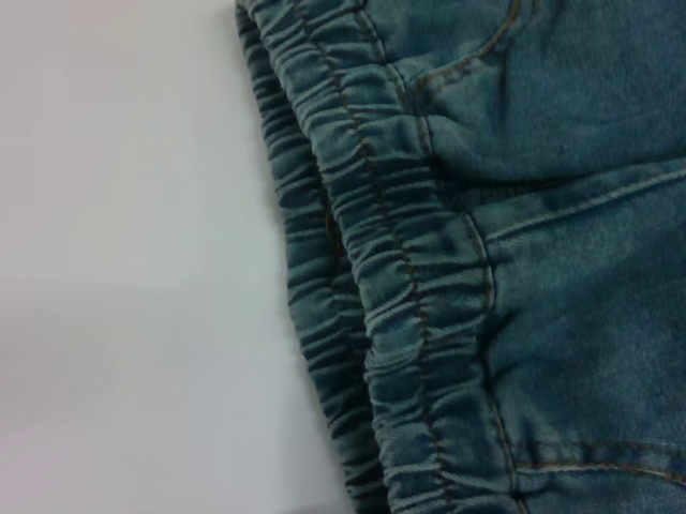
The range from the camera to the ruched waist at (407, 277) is 21.7 cm.
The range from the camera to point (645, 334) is 23.4 cm.
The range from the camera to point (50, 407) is 23.3 cm.
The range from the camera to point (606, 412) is 22.7 cm.
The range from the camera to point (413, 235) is 22.4 cm.
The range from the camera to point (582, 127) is 24.3 cm.
